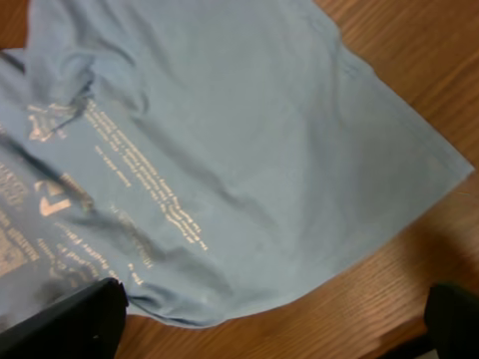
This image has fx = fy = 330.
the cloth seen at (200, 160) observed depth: 0.329 metres
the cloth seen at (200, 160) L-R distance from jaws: 0.078 metres left
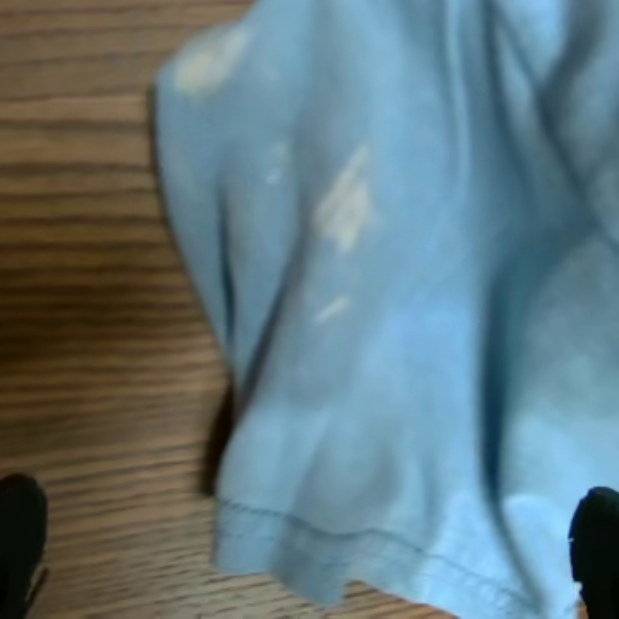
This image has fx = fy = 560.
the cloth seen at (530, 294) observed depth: 0.137 metres
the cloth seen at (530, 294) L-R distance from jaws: 0.054 metres right
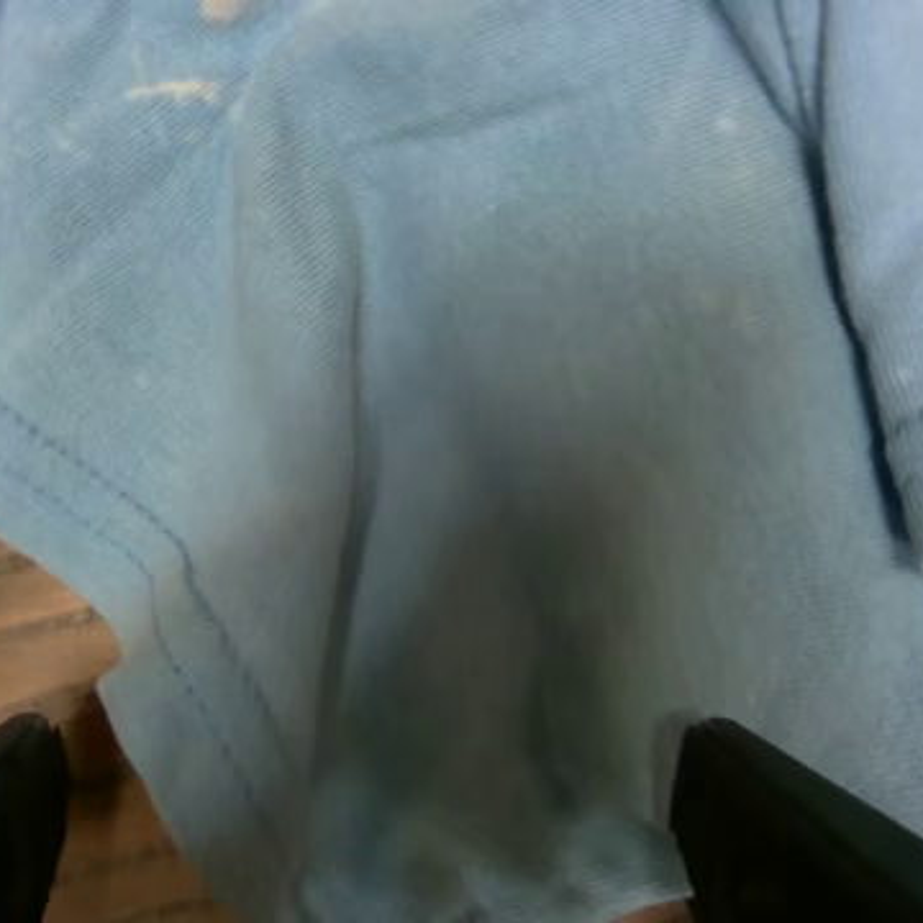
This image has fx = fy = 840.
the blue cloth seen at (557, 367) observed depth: 0.112 metres
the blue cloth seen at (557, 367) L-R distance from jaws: 0.025 metres right
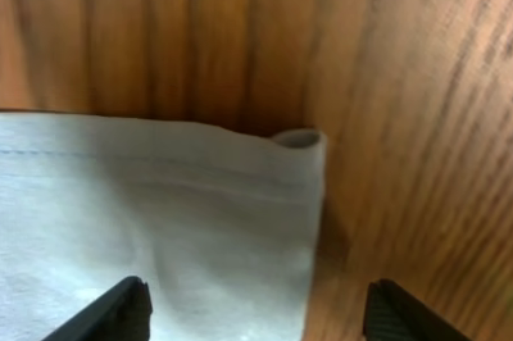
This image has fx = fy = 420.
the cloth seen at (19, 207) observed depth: 0.099 metres
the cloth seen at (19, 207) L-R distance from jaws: 0.057 metres left
